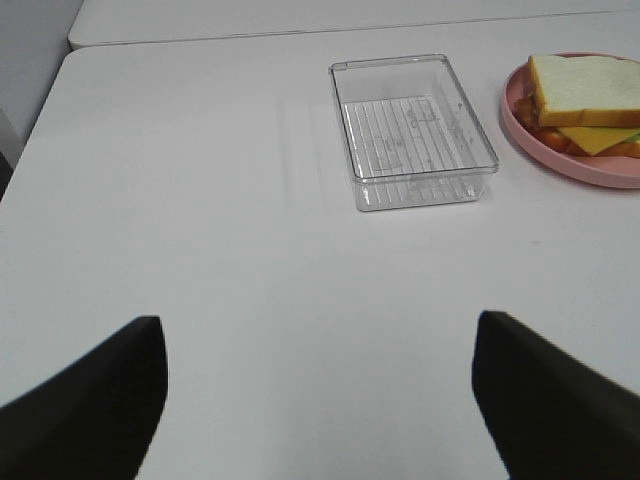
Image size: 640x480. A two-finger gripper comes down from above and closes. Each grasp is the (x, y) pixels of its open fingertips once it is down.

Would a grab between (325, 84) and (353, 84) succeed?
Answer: No

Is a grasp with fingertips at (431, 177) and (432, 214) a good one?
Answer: Yes

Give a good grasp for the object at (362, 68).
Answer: [[430, 109], [473, 104]]

